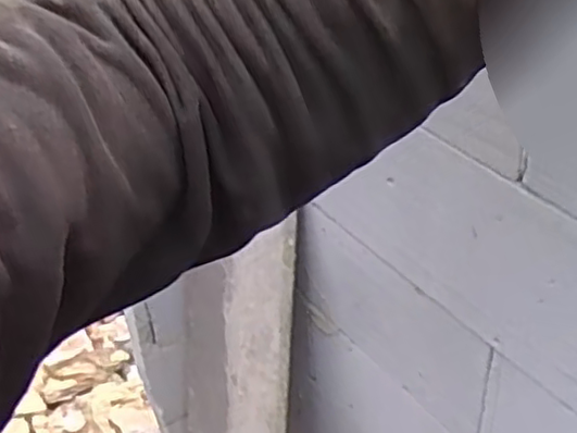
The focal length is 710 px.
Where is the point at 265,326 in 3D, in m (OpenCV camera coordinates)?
(-0.031, 0.166, 1.059)

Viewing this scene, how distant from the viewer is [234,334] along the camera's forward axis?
3.757 ft

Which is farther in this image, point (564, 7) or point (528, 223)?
point (528, 223)

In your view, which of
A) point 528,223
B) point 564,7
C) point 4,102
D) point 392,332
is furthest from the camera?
point 392,332

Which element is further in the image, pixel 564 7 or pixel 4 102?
pixel 564 7

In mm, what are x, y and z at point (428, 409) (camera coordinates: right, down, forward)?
(186, 256, 904)

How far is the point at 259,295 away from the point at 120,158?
79.1 centimetres

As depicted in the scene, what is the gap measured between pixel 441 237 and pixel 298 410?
63.8cm

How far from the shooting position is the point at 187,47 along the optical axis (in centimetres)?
29.2

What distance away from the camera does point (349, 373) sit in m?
1.055

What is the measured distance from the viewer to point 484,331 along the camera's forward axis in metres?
0.708

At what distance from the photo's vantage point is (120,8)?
292 millimetres

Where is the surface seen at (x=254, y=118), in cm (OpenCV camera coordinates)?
(-1.2, -3.9, 30.0)

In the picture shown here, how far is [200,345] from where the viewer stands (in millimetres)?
1318

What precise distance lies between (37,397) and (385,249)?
138.6 centimetres

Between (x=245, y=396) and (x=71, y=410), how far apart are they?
85.3 centimetres

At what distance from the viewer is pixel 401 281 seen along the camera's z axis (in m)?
0.827

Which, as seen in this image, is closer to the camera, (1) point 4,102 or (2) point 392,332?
(1) point 4,102

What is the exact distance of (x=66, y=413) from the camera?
1.854m

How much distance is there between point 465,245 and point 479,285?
44mm

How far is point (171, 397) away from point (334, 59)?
1.214 m

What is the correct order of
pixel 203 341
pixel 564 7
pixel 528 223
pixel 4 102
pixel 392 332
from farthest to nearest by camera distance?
pixel 203 341
pixel 392 332
pixel 528 223
pixel 564 7
pixel 4 102

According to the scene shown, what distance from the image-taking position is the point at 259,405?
113.7cm
